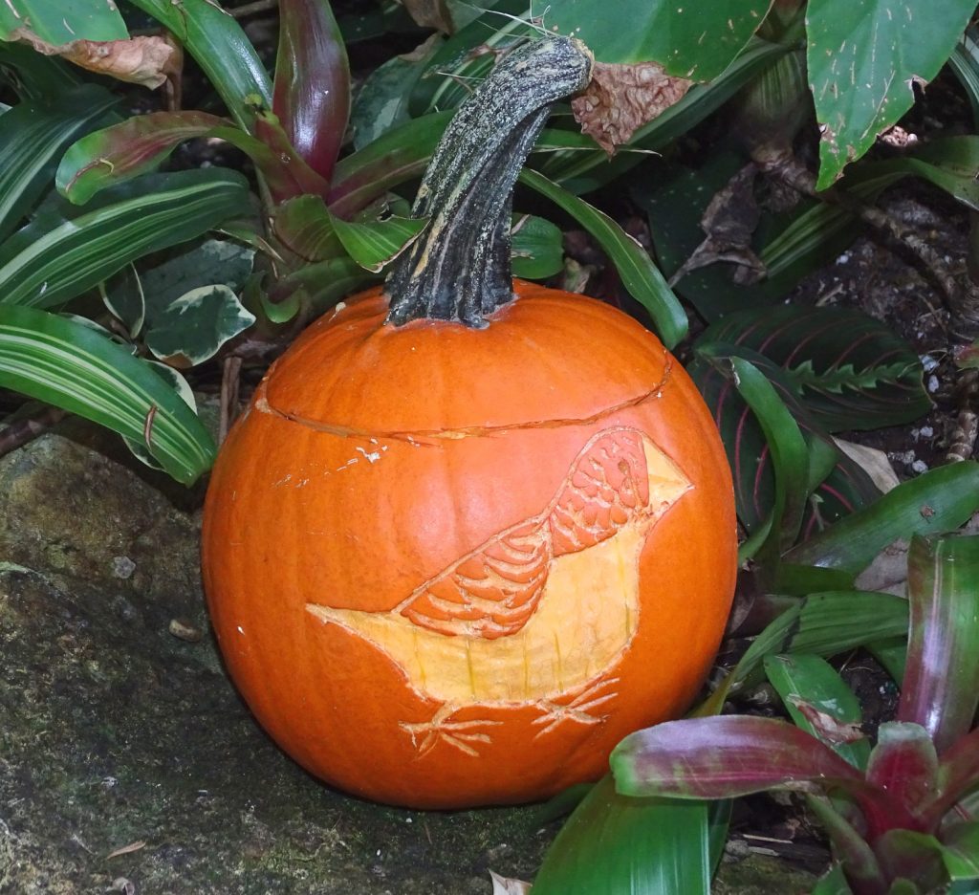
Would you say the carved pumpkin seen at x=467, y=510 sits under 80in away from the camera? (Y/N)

Y

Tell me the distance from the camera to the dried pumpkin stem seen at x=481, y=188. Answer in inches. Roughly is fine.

33in

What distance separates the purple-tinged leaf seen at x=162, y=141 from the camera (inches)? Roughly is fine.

36in

